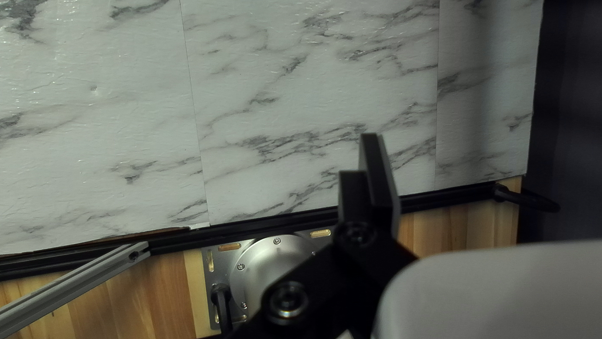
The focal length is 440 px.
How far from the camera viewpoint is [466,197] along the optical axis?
0.632m

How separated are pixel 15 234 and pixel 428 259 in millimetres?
543

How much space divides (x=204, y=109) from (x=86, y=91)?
123 millimetres

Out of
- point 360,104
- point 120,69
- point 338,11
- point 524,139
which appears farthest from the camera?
point 524,139

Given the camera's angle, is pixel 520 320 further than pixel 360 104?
No

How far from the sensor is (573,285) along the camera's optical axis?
6.9 centimetres

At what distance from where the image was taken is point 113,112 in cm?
48.9

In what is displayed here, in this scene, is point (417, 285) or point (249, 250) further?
point (249, 250)

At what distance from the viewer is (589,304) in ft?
0.215

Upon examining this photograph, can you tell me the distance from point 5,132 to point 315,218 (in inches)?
14.22

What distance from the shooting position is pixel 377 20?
53.2cm

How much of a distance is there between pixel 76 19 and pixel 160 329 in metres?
0.383

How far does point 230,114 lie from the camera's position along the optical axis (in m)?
0.521

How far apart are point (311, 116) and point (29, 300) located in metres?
0.346

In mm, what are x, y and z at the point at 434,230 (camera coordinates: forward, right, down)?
(644, 196, 89)

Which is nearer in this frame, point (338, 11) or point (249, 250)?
point (338, 11)

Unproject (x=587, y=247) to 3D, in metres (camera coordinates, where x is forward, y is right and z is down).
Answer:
(0.075, 0.050, 0.014)

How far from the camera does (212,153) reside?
0.530 meters

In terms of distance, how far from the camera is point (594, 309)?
6.5 centimetres

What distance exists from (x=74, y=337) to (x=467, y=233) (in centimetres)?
54.7

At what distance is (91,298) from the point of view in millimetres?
549

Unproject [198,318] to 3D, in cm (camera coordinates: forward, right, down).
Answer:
(59.3, -13.3, 19.5)

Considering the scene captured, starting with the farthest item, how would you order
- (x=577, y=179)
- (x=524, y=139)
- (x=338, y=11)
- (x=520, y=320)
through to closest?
(x=577, y=179) → (x=524, y=139) → (x=338, y=11) → (x=520, y=320)
